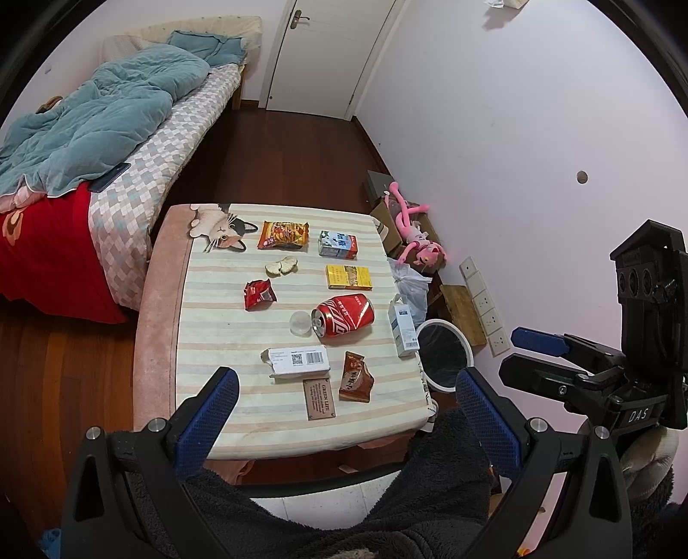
**Question:** depth from camera for the striped table @ (241, 413)
Reply in plain English.
**Answer:** The depth of the striped table @ (241, 413) is 37.1 centimeters.

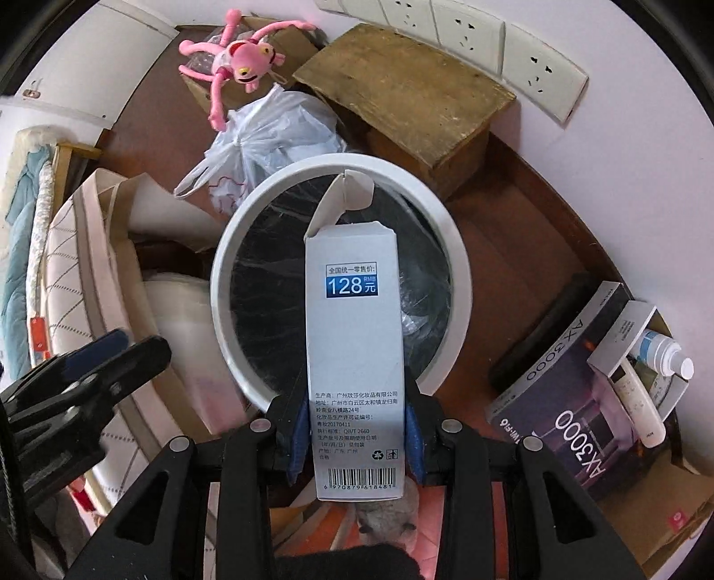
**Question:** depth from camera for the wooden box @ (402, 98)
Reply in plain English.
**Answer:** The depth of the wooden box @ (402, 98) is 24.7 centimeters.

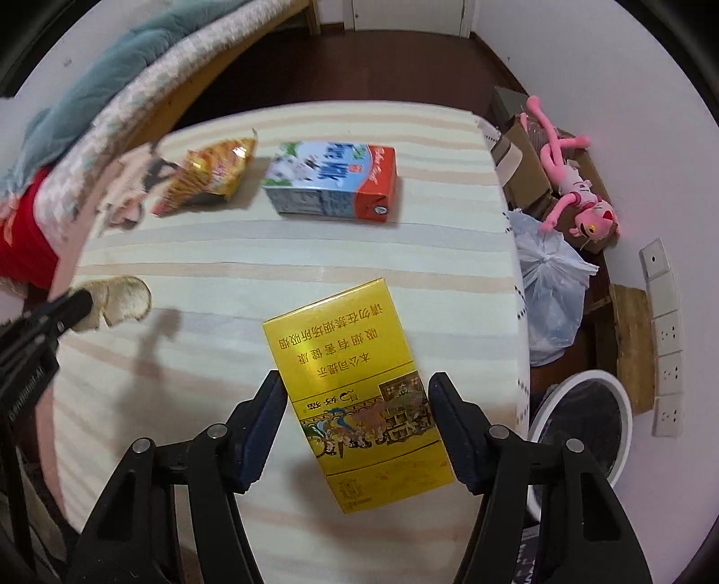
**Question:** depth from camera for the yellow box @ (359, 395)
Reply in plain English.
**Answer:** The depth of the yellow box @ (359, 395) is 10.7 centimeters.

